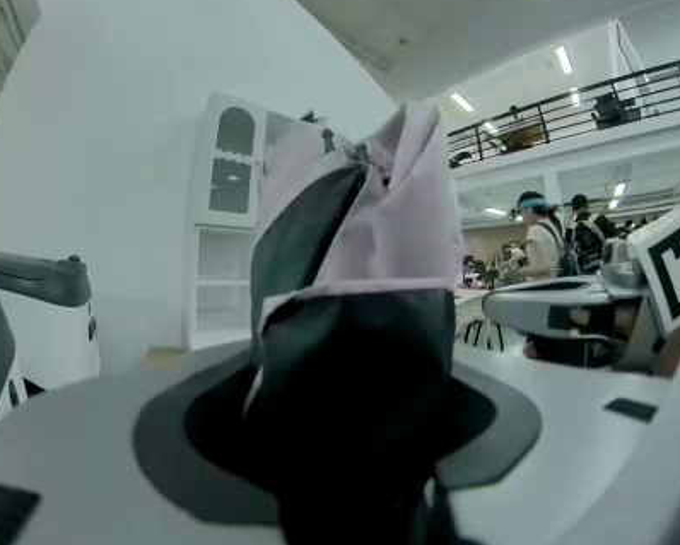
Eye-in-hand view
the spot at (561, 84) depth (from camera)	3.25 m
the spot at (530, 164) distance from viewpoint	3.22 m
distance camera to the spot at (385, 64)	4.14 m
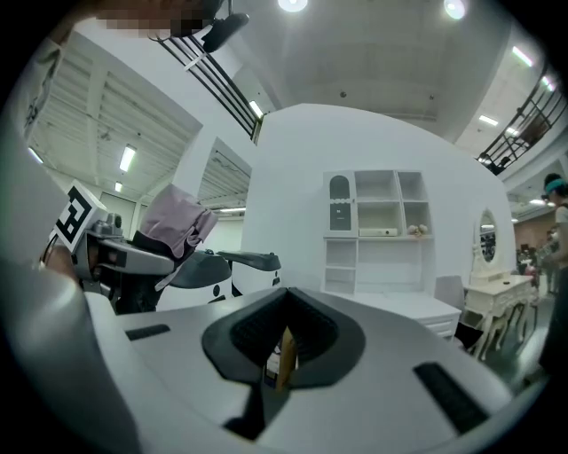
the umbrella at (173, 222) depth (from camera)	0.14 m
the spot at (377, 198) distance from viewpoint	1.19 m
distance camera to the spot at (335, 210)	1.12 m
